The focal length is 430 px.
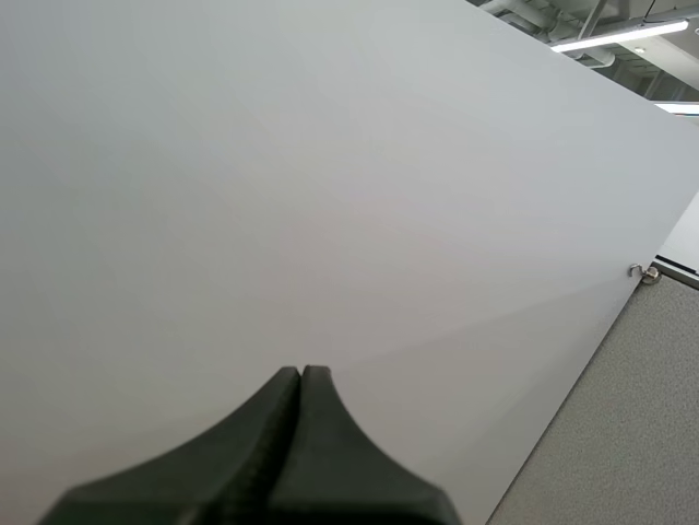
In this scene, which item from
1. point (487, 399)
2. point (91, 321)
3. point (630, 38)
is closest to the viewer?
point (91, 321)

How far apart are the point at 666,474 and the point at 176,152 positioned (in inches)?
22.45

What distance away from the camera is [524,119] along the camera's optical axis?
16.21 inches

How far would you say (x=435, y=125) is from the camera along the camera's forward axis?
1.298 ft

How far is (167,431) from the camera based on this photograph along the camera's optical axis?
1.506 feet

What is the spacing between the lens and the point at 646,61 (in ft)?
12.056

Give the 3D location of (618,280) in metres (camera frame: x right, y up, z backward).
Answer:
(0.315, -0.016, -0.497)

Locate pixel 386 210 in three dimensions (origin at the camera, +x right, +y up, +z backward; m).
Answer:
(0.033, 0.055, -0.412)

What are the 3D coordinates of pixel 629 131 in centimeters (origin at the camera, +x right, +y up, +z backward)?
(29.0, 14.1, -43.8)

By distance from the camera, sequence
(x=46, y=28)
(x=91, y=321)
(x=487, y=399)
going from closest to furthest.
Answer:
(x=46, y=28), (x=91, y=321), (x=487, y=399)

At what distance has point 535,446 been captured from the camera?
57.0 cm

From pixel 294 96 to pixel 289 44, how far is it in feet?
0.134

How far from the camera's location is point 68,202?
0.358m

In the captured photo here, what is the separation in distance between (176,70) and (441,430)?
18.78 inches

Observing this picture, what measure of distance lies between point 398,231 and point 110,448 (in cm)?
38.9

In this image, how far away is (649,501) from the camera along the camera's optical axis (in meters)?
0.436

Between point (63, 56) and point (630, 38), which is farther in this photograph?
point (630, 38)

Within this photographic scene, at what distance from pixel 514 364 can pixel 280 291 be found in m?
0.297

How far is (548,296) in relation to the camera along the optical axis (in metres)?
0.484

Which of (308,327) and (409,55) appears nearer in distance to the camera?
(409,55)

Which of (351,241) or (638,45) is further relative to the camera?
(638,45)

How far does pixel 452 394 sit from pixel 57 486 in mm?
460

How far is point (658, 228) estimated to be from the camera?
48.5cm
